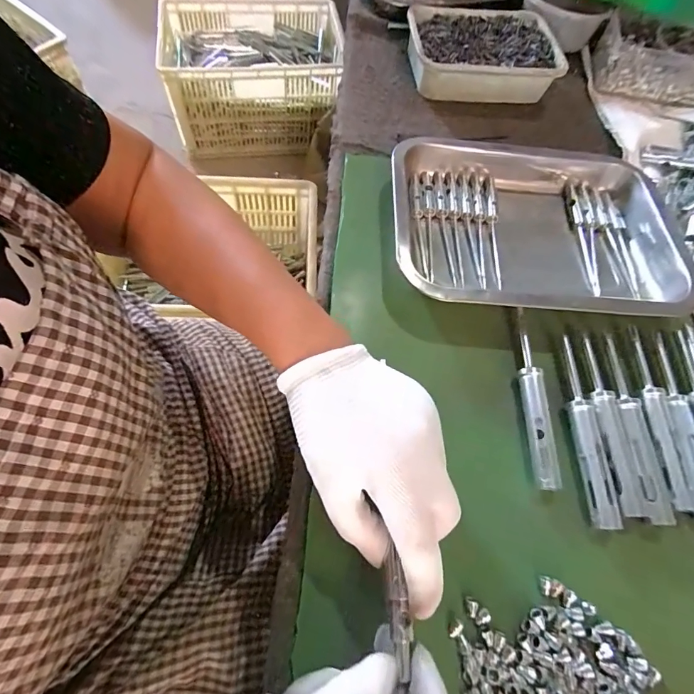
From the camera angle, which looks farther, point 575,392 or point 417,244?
point 417,244

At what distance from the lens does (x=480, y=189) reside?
0.40m

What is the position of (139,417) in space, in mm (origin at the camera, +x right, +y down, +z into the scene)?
(-120, 40, 234)

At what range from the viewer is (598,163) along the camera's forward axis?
41.0 centimetres

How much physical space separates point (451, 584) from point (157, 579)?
241 millimetres

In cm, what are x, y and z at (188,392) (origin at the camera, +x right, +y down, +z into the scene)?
(-16.4, 4.6, 41.7)

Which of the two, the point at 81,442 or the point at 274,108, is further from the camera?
the point at 274,108

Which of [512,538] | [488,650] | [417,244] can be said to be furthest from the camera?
[417,244]

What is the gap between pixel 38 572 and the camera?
0.554 ft

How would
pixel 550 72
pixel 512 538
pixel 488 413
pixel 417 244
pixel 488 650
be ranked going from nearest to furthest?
pixel 488 650
pixel 512 538
pixel 488 413
pixel 417 244
pixel 550 72

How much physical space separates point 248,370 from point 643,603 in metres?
0.38

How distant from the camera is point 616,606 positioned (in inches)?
10.77

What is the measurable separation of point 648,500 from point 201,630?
1.162ft

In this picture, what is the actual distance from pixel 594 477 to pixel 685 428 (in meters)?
0.08

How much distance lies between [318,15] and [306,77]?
23.0 cm

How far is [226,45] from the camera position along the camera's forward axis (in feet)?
3.47

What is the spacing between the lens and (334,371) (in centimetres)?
23.3

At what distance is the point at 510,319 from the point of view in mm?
345

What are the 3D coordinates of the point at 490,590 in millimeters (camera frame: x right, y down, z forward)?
(92, 155, 269)

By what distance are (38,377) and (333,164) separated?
13.65 inches

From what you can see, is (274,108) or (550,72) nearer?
(550,72)

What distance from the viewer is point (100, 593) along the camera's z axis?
223mm

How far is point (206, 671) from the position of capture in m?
0.34
